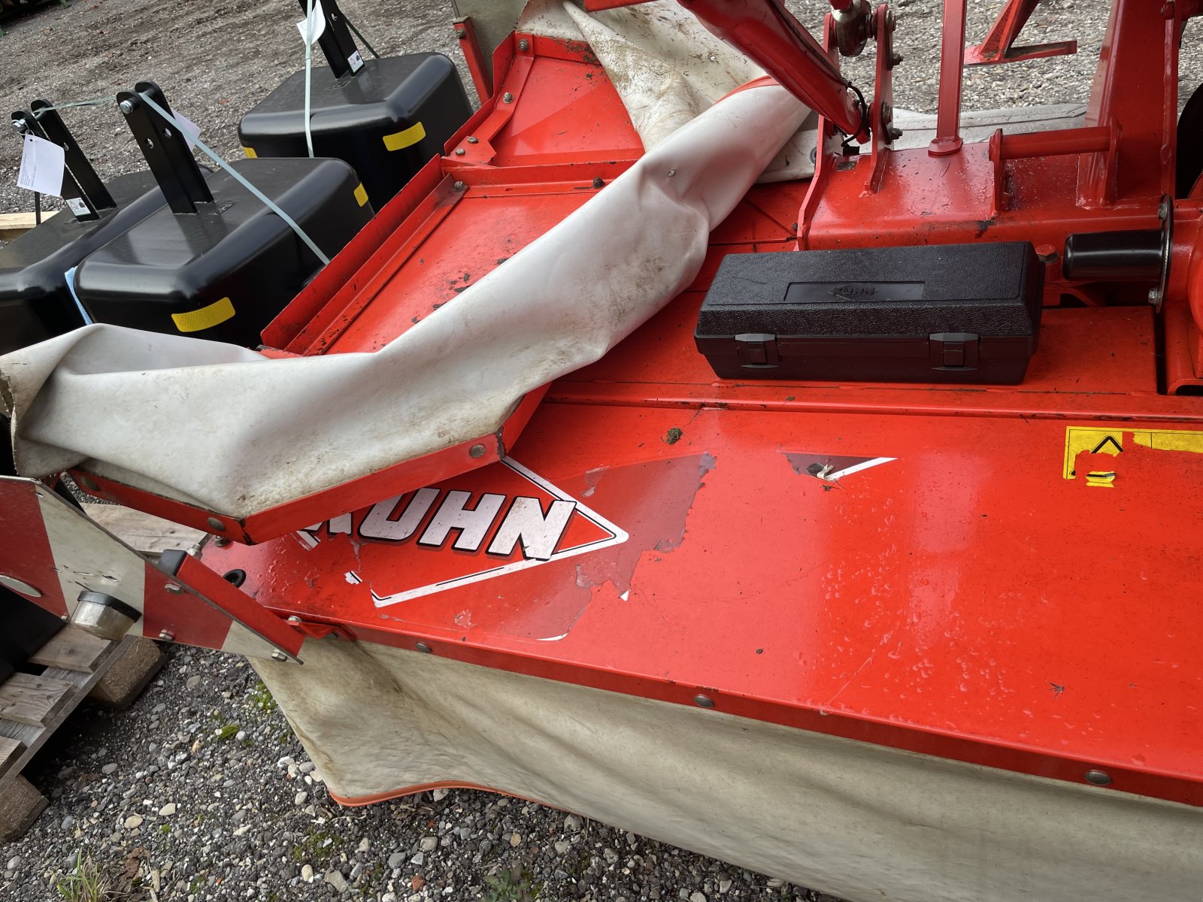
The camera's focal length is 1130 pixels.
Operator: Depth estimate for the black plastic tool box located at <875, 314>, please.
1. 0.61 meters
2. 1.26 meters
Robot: 2
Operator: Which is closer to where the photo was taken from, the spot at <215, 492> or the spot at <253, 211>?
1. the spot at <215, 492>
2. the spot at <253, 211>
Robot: 1
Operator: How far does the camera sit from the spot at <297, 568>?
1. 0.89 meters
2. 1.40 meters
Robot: 2
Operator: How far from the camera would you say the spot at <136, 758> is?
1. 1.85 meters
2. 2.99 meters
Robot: 1
